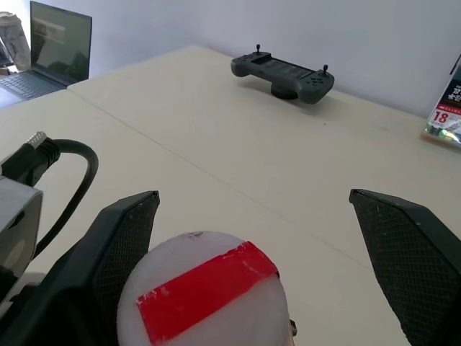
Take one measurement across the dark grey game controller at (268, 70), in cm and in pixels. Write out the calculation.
Real span ≈ 20.5 cm
Edges: (232, 60), (330, 89)
Apparent span = √((330 - 232)² + (89 - 60)²) = 102 px
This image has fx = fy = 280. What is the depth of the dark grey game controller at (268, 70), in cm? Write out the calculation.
Depth = focal length · real span / apparent span = 280 · 20.5 / 102 = 56.3 cm
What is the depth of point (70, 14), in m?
0.89
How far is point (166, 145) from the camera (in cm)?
44.6
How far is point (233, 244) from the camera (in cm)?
7.1
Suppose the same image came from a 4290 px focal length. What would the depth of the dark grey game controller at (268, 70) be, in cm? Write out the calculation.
Depth = focal length · real span / apparent span = 4290 · 20.5 / 102 = 862.2 cm
